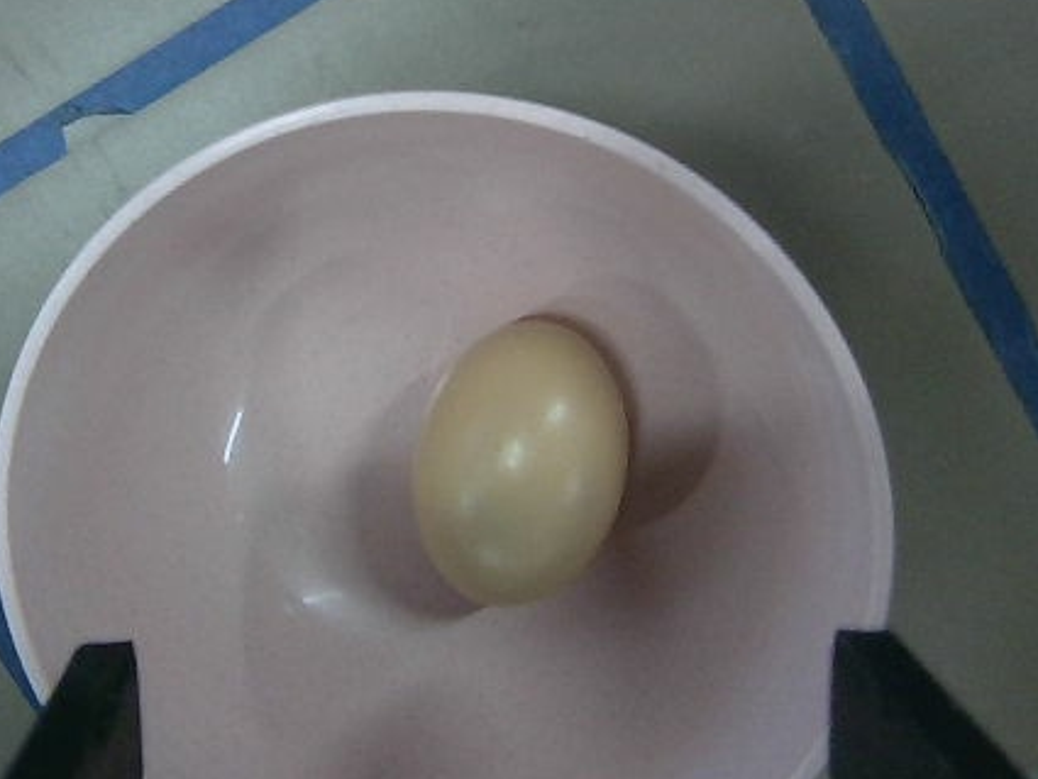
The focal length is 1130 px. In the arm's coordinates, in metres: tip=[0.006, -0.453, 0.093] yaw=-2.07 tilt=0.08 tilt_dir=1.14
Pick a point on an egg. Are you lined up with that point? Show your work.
Egg: pixel (523, 450)
Going straight down, the gripper lands at: (479, 522)
Offset right in the picture: about 0.009 m
Offset up in the picture: about 0.013 m
Picture right, in the arm's axes = (cos(yaw), sin(yaw)) = (cos(-2.07), sin(-2.07)) = (-0.479, -0.878)
Picture up, in the arm's axes = (-sin(yaw), cos(yaw)) = (0.878, -0.479)
Move = offset right * picture right + offset up * picture up = 0.009 * (-0.479, -0.878) + 0.013 * (0.878, -0.479) = (0.007, -0.014) m
Target = tip + move = (0.006, -0.453) + (0.007, -0.014) = (0.013, -0.467) m
Length of the move = sqrt(0.007^2 + (-0.014)^2) = 0.016 m
Lined up (within 0.02 m)? 0.016 < 0.02, so yes
